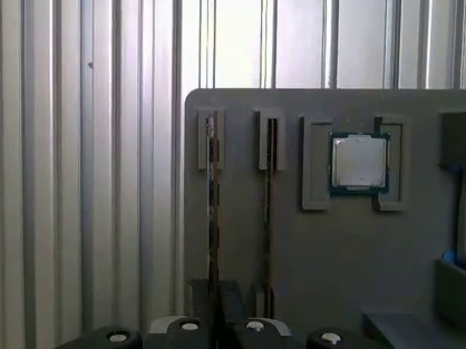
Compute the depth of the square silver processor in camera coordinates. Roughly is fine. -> 265 mm
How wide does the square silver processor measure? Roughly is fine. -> 32 mm
